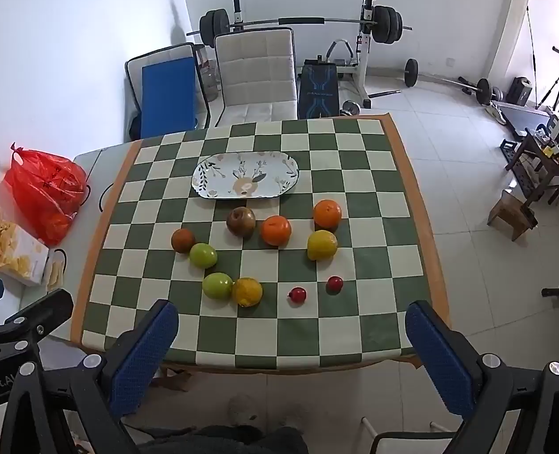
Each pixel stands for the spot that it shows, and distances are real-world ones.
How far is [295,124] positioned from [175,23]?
1.666m

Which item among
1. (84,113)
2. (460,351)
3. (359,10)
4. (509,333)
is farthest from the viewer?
(359,10)

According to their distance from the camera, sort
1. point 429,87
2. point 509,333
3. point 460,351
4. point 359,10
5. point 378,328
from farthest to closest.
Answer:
point 429,87, point 359,10, point 509,333, point 378,328, point 460,351

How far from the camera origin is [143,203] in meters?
0.665

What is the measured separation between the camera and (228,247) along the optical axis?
1.896 ft

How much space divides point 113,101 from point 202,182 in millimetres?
881

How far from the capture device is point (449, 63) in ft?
6.362

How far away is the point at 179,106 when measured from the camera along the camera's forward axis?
3.743 ft

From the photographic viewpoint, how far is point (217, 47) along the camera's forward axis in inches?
42.47

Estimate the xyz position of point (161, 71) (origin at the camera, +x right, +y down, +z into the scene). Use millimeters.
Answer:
(-581, -750, 1083)

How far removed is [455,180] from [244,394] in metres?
1.710

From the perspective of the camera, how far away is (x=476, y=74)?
6.433ft

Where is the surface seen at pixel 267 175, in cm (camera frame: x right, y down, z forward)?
(-3.0, -12.6, 66.5)

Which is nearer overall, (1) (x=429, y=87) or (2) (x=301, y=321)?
(2) (x=301, y=321)

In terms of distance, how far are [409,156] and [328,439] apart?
1.673 meters

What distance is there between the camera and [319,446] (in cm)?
84.2

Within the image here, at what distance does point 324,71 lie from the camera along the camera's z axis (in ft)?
6.069

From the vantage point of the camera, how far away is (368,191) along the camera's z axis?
62.5 centimetres

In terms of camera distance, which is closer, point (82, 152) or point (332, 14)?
point (82, 152)

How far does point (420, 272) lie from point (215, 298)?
0.416 meters

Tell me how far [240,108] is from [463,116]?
1.918m

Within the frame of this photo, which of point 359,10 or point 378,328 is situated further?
point 359,10

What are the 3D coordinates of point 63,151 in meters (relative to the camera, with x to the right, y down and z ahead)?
(-0.825, -0.281, 0.763)
